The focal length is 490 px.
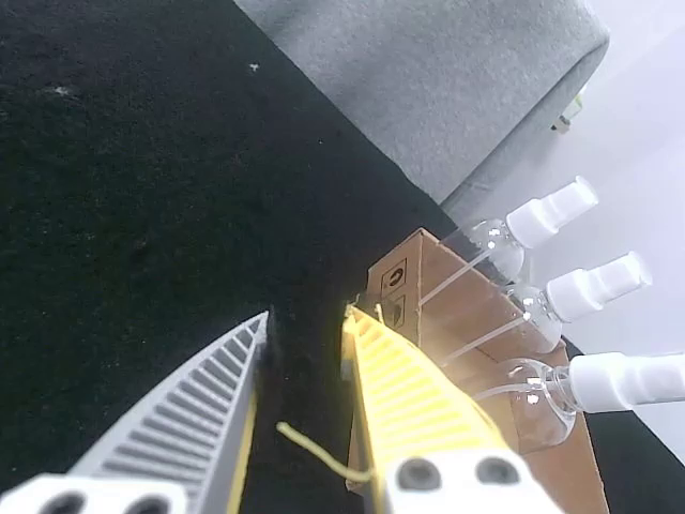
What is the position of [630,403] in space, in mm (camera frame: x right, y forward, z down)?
(117, 189, 58)

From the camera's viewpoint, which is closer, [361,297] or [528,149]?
[361,297]

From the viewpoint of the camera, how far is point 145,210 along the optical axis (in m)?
0.248

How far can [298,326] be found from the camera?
10.73 inches

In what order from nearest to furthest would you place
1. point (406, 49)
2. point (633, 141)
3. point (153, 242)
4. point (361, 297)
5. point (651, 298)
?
point (153, 242) → point (361, 297) → point (406, 49) → point (651, 298) → point (633, 141)

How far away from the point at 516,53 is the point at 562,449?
0.444 m

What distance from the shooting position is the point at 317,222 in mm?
335

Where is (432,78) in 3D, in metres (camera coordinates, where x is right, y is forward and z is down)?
(0.126, 0.598, -0.214)

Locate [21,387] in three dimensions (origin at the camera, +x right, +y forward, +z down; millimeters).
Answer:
(-110, 173, 48)

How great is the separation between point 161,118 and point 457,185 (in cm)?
48.2

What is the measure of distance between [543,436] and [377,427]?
16.5 centimetres

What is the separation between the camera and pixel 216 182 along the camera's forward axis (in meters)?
0.292

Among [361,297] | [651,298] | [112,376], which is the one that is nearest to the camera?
[112,376]

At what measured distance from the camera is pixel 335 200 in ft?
1.195

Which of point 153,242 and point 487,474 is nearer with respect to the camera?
point 487,474

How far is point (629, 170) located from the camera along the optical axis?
1417 millimetres

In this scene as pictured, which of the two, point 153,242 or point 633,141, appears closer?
point 153,242

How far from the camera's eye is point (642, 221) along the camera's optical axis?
1.293 m

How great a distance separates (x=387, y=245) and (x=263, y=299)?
0.142 metres

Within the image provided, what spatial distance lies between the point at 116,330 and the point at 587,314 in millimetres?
216

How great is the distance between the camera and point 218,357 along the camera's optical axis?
4.32 inches

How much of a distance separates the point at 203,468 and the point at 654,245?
1.413 meters

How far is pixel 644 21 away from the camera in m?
1.573
